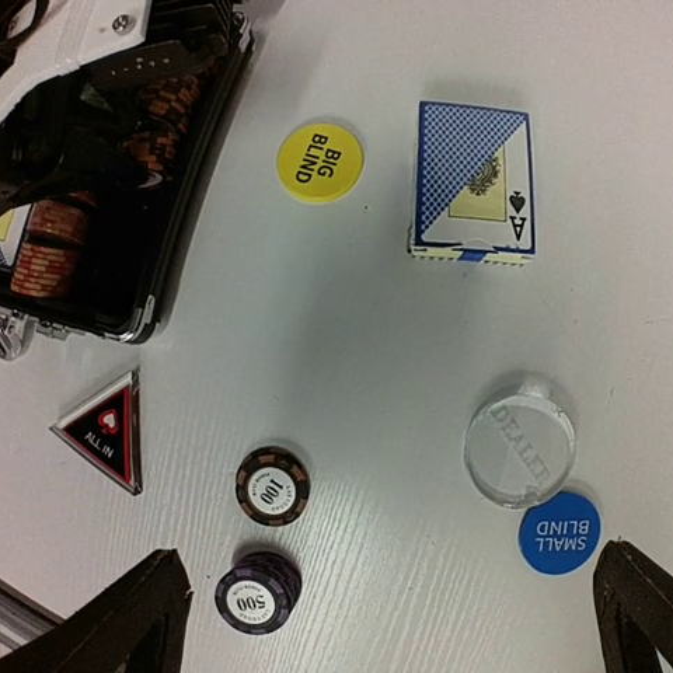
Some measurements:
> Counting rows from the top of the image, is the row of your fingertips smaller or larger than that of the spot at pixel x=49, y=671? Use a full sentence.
The row number is smaller for the fingertips.
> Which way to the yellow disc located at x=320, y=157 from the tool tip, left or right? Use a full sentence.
The side of the gripper that the yellow disc located at x=320, y=157 is on is the left.
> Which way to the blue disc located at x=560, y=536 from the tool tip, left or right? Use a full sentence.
The side of the gripper that the blue disc located at x=560, y=536 is on is the right.
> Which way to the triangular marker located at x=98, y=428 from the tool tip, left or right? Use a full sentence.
The side of the gripper that the triangular marker located at x=98, y=428 is on is the left.
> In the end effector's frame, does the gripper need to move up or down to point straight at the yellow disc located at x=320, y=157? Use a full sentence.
In the end effector's frame, pointing straight at the yellow disc located at x=320, y=157 requires the gripper to move up.
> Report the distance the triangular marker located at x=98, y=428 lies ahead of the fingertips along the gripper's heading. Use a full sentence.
Ignoring sideways offset, the triangular marker located at x=98, y=428 is ahead of the fingertips along the tool axis by 133 mm.
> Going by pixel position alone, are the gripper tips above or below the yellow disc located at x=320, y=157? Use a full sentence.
The gripper tips appear below the yellow disc located at x=320, y=157 in the picture.
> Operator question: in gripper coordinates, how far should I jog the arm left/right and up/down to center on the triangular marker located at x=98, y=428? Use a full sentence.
The in-plane displacement from the gripper axis to the triangular marker located at x=98, y=428 amounts to 167 mm left and 65 mm down.
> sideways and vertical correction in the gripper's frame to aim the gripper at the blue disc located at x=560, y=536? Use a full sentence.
To center the blue disc located at x=560, y=536 on the tool axis, the gripper moves 97 mm right and 123 mm down.
